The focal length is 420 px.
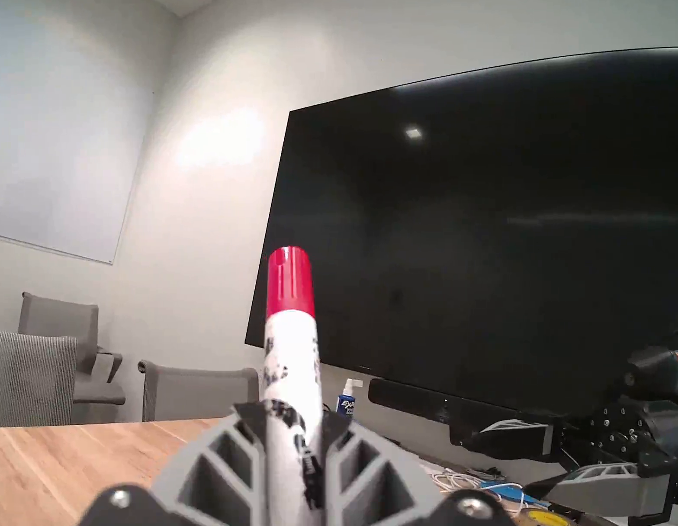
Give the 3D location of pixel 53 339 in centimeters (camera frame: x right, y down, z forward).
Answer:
(-68.0, 17.5, 90.5)

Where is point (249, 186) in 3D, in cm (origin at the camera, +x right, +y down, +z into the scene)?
(-40.4, -35.9, 194.5)

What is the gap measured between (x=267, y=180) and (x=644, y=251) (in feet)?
4.70

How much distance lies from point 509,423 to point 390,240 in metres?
1.00

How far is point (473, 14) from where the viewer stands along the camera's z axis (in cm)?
150.3

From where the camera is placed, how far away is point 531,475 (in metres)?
1.06

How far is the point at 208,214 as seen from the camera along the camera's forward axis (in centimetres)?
207.2

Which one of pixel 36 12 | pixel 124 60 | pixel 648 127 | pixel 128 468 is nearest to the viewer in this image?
pixel 128 468

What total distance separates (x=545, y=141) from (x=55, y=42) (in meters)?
2.58

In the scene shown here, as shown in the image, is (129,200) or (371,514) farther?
(129,200)

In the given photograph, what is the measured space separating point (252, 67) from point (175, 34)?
109.1 centimetres

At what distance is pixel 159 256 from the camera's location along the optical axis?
2.24m

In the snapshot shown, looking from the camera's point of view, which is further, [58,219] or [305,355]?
[58,219]

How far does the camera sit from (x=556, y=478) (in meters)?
0.23

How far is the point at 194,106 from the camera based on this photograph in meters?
2.38

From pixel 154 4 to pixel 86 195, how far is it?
1.40 metres

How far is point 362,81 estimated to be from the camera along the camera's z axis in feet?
5.63

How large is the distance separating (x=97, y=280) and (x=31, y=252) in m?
0.42

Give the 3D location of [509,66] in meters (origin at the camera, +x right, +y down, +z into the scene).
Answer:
(0.500, -0.576, 1.242)

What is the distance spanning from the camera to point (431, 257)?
122.5cm

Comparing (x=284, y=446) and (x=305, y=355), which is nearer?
(x=284, y=446)

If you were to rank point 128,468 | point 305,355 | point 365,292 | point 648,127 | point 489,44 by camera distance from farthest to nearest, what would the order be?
point 489,44 → point 365,292 → point 648,127 → point 128,468 → point 305,355

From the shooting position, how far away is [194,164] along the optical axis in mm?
2248
